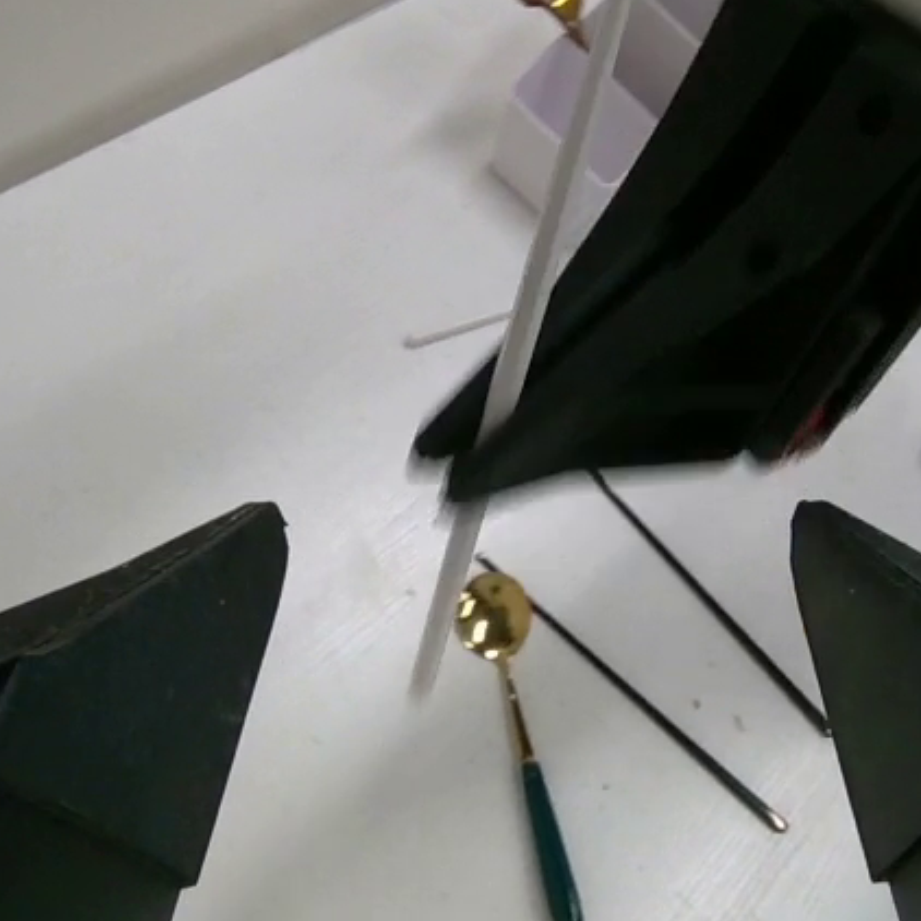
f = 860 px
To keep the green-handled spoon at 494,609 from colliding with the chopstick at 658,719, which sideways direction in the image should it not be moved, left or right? right
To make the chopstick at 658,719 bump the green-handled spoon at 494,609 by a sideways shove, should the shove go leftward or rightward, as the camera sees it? leftward
